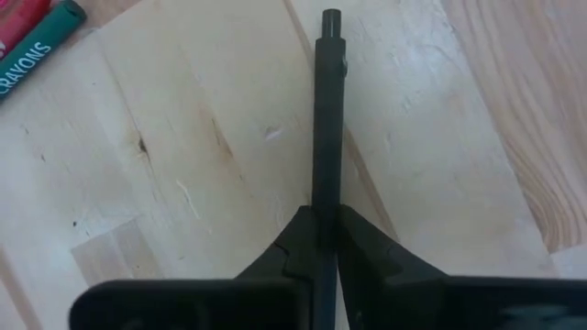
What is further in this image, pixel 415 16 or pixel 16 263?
pixel 16 263

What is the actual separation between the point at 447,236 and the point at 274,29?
0.08m

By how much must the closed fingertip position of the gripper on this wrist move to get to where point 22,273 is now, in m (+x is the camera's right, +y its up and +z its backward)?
(-0.114, -0.022, -0.003)

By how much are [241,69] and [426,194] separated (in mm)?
66

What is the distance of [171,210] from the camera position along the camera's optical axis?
10.0 centimetres

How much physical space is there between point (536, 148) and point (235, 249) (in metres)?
0.09

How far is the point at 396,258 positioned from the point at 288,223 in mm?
36

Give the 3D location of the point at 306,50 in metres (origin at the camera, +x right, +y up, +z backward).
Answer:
(0.004, 0.033, -0.085)

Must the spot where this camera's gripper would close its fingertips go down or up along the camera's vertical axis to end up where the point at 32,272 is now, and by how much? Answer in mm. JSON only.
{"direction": "down", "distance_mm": 22}

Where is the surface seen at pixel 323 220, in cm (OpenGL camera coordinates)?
(0.9, -1.6, -9.1)

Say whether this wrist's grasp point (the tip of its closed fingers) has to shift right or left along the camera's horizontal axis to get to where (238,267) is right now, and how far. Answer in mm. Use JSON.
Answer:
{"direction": "left", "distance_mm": 28}

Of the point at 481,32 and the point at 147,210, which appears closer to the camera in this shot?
the point at 481,32

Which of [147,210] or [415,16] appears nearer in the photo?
[415,16]

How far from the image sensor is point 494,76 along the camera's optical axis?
0.267 feet

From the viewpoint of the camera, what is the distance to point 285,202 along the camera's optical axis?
9.2 cm

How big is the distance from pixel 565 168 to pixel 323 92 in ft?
0.23

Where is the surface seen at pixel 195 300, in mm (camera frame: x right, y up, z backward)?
(-12, -16, -36)

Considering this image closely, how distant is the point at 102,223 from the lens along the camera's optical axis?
10.6 cm

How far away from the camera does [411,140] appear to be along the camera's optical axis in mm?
86

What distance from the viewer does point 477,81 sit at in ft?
0.27

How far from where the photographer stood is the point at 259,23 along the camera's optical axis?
0.285ft

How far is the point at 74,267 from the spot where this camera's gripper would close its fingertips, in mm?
94

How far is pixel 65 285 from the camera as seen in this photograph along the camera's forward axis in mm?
112

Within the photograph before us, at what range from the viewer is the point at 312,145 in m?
0.09

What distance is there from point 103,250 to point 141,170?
35 mm
